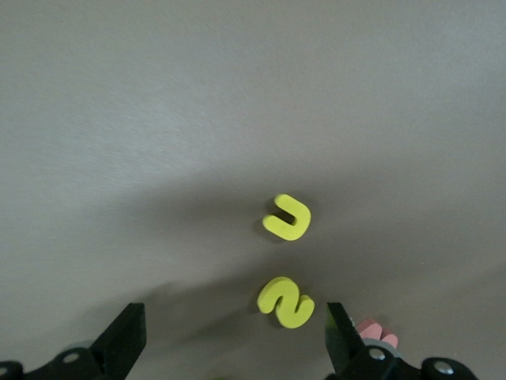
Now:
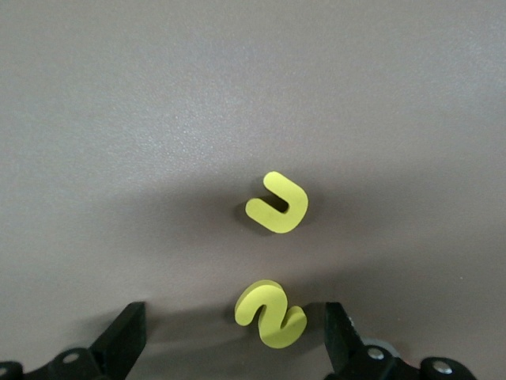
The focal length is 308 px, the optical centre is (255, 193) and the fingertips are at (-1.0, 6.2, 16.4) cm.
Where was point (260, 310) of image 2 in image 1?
[278, 300]
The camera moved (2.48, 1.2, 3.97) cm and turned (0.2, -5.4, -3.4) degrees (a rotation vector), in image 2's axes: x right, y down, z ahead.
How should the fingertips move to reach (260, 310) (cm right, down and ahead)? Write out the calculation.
In image 1: (278, 300)
Lens distortion: small
Corrected for the turn = (278, 300) rotated by (-0.2, 5.4, 3.4) degrees = (301, 304)
Parallax in x = 301 − 260 = 41 px
Pixels from centre = 301 − 255 = 46 px
Depth = (focal length × move right − pixels from centre × move ahead) / parallax = (308 × 2.48 − 46 × 3.97) / 41 = (763.84 − 182.62) / 41 = 581.22 / 41 = 14.2 cm
Right of the camera = (x − centre x) × depth / focal length = (260 − 255) × 14.2 / 308 = 0.2 cm
Down from the camera = (y − centre y) × depth / focal length = (310 − 193) × 14.2 / 308 = 5.4 cm
Offset = (right, down, depth) − fingertips = (0.2, 5.4, 14.2) − (-1.0, 6.2, 16.4) = (1.2, -0.8, -2.2) cm
If I closed now, would that point be between the fingertips? yes
